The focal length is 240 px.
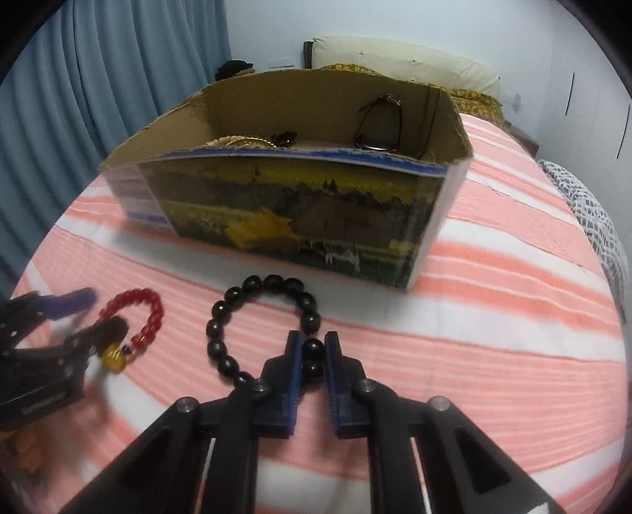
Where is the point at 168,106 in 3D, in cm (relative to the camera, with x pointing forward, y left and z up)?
(114.7, 97.0, 113.8)

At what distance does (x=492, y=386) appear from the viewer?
0.100 metres

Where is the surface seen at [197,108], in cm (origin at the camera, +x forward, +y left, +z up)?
(24.1, 15.1, 21.8)

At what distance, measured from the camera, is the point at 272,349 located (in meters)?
0.128

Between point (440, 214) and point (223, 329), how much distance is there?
0.133 metres

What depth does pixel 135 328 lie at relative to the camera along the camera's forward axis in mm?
138

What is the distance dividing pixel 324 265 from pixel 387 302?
0.147 feet

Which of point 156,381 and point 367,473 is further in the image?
point 156,381

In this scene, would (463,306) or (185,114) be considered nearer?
(463,306)

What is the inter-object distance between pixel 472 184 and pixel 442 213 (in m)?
0.175

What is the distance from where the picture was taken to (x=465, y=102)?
1.227 metres

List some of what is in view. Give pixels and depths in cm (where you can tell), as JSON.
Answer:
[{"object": "striped bed", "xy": [474, 356], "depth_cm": 11.3}, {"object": "open cardboard box", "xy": [292, 214], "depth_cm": 12.2}, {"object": "black bracelet", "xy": [261, 328]}]

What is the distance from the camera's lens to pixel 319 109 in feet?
0.771

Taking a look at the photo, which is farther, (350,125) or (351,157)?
(350,125)

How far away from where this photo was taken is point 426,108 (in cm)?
19.0

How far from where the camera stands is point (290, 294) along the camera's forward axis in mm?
147

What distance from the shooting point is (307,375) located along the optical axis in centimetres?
11.2

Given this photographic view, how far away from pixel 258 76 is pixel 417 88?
184mm
